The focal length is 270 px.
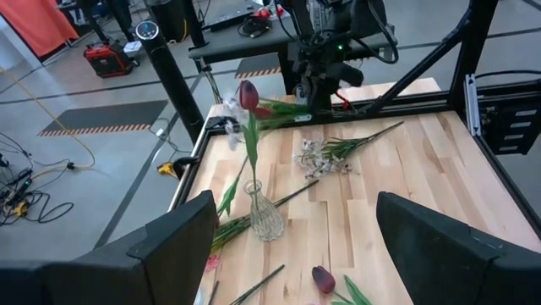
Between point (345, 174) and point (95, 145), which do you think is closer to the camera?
point (345, 174)

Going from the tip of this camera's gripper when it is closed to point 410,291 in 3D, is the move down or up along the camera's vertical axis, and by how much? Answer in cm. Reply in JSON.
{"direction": "down", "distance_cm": 2.4}

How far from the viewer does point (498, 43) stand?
7.782 ft

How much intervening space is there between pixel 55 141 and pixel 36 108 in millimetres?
1166

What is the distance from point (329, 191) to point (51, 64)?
5.847 metres

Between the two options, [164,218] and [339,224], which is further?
[339,224]

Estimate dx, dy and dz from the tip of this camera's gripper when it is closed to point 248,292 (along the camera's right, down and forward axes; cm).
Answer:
(-5.5, 23.8, 40.1)

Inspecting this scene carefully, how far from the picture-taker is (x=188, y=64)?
3.551 metres

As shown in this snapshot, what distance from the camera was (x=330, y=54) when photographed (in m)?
0.523

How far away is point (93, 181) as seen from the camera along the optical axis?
221.9 centimetres

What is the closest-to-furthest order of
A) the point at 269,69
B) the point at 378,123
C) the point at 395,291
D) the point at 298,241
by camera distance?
the point at 395,291 < the point at 298,241 < the point at 378,123 < the point at 269,69

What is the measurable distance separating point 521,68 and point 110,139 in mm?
3558

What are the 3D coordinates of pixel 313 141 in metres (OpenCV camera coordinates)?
(0.114, -0.040, 0.777)

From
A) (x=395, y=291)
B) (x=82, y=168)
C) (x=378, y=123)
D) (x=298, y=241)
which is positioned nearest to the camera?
(x=395, y=291)

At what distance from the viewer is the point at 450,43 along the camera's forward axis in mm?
628

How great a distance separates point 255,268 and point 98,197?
6.586ft

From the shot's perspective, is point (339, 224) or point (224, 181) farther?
point (224, 181)

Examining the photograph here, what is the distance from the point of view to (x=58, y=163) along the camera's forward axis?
8.244 feet

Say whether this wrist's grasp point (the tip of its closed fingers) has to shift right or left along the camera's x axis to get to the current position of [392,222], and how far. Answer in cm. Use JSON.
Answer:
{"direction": "right", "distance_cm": 3.1}

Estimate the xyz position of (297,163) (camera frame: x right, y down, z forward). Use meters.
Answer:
(0.066, 0.021, 0.722)

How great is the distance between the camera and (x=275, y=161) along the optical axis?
75.0 cm

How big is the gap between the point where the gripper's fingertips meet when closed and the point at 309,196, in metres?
0.545

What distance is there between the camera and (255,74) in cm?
292.4

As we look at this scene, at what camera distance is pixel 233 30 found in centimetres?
113.1

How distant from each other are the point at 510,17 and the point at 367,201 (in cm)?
328.0

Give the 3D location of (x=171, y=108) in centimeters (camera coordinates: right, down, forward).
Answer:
(-104.2, -47.2, 279.5)

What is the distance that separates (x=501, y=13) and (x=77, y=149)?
440.8cm
